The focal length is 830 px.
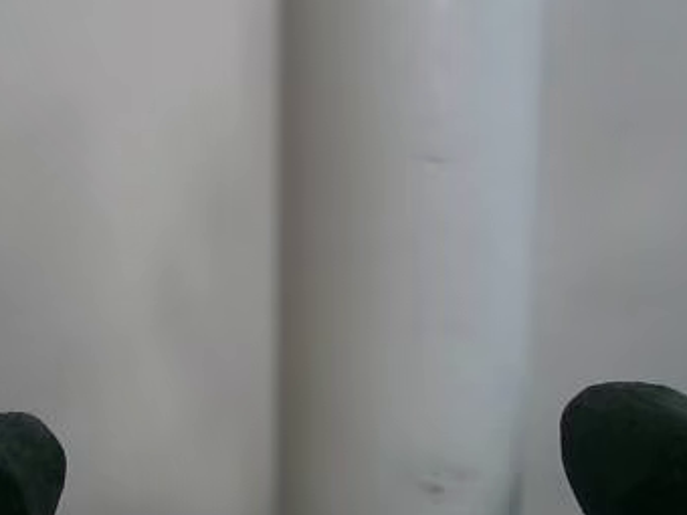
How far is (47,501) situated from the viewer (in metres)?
0.091

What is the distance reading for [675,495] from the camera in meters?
0.081

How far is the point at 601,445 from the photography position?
3.71 inches

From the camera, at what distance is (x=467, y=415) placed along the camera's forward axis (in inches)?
4.05

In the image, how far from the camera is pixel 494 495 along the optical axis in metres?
0.103

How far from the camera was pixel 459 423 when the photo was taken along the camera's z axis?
103 millimetres

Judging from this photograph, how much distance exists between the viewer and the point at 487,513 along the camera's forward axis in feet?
0.337

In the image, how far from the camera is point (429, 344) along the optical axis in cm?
10.2

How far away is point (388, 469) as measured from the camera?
0.332 ft
